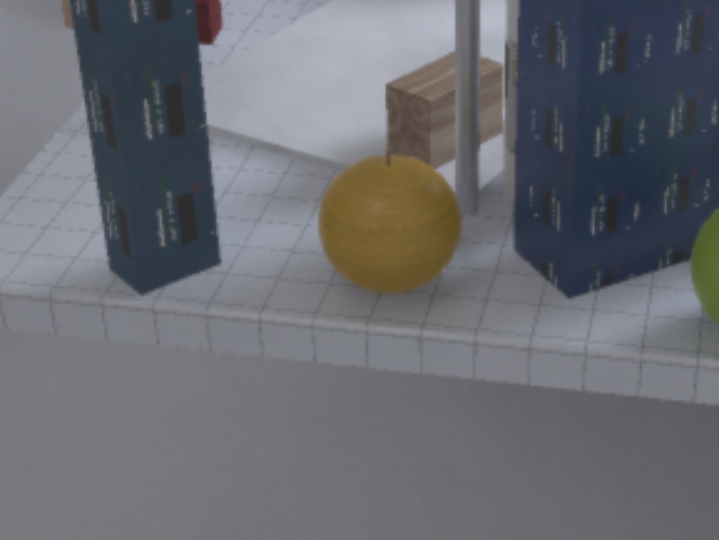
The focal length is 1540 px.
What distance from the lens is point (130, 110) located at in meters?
0.845

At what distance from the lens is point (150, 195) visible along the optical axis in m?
0.876

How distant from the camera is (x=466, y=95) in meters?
0.923

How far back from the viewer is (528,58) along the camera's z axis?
0.850 m

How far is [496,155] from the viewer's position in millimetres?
1019

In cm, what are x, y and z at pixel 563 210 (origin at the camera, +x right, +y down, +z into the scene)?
(11.5, -3.4, 86.0)

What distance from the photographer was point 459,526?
5.792ft

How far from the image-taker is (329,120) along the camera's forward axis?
3.506ft

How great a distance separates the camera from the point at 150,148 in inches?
33.96

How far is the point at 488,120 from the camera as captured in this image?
1029 mm
